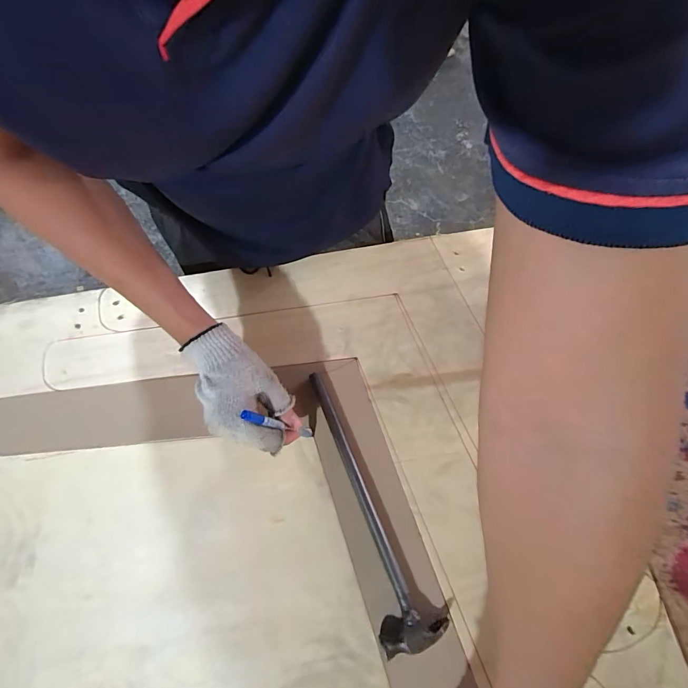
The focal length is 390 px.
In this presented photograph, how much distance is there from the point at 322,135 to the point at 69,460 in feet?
1.54

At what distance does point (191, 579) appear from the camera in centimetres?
42.4

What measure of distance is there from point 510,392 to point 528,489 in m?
0.05

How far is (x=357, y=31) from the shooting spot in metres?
0.18

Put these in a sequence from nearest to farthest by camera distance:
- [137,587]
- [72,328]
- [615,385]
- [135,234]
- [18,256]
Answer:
[615,385] < [135,234] < [137,587] < [72,328] < [18,256]

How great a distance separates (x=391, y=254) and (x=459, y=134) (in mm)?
1369

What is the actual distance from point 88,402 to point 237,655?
33.7 centimetres

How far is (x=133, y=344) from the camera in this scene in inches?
20.06

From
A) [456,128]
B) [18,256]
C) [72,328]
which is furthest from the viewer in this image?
[456,128]

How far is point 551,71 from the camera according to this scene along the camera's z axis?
132 mm

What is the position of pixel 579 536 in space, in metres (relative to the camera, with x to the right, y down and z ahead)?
(0.109, 0.089, 0.180)

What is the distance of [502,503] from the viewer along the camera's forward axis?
8.19 inches

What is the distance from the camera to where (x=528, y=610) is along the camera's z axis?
0.21 meters

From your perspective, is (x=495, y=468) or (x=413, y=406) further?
(x=413, y=406)

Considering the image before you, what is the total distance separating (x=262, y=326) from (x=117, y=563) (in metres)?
0.31

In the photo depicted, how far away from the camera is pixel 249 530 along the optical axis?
17.46 inches

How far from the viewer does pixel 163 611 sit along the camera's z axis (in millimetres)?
412

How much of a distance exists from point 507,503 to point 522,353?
3.43 inches

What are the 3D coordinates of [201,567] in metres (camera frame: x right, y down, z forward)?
(-0.157, 0.246, 0.430)

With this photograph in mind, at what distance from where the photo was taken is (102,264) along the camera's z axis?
0.37m

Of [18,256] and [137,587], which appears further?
[18,256]

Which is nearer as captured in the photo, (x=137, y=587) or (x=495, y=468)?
(x=495, y=468)

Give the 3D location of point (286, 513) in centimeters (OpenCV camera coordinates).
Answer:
(-6.6, 19.4, 44.5)
